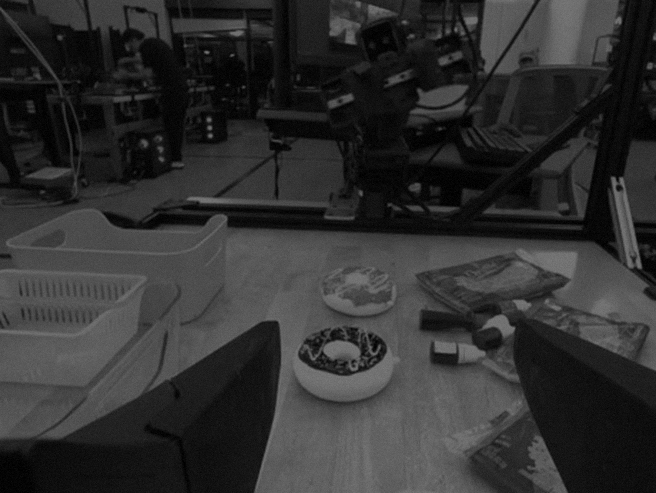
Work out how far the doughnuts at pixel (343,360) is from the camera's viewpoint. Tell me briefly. It's roughly 39.3 centimeters from the lens.
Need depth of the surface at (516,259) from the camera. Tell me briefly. Around 59.9 centimeters.
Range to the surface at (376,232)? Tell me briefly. It's 75.9 centimeters away.
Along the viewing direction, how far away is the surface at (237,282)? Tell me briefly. It's 58.2 centimeters away.
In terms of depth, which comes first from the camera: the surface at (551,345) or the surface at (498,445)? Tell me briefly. The closer one is the surface at (551,345).
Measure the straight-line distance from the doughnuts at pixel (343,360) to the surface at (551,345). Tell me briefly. 31.7 centimeters or so.
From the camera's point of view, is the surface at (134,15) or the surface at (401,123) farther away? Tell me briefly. The surface at (134,15), I'd say.
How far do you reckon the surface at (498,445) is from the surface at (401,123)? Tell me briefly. I'd say 47.2 centimeters.
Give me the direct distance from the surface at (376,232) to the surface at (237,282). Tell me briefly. About 27.1 centimeters.
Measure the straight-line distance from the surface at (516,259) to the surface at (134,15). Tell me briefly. My estimate is 487.8 centimeters.
